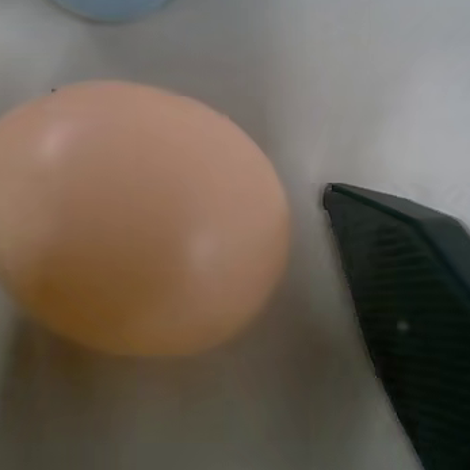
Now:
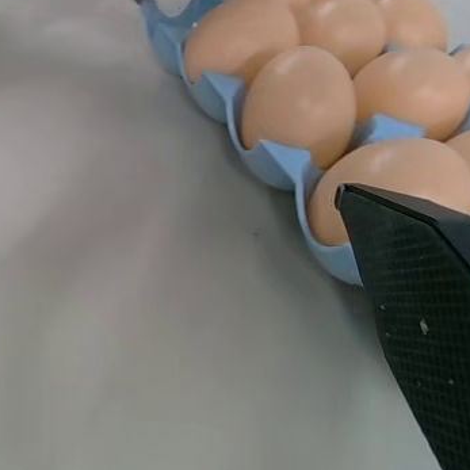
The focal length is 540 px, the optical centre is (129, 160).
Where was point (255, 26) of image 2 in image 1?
out of view
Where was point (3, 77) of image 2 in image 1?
out of view
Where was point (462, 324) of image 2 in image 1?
on the gripper
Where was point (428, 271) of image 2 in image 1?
on the gripper
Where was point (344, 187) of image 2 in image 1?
on the gripper
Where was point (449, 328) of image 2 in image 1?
on the gripper
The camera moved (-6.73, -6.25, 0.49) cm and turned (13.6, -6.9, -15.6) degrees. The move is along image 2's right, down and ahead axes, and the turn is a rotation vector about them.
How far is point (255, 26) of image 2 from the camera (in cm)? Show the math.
Match in image 1: out of view, so can't triangulate
Estimated depth ≈ 23.3 cm
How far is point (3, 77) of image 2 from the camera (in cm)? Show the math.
Match in image 1: out of view, so can't triangulate
Estimated depth ≈ 28.1 cm
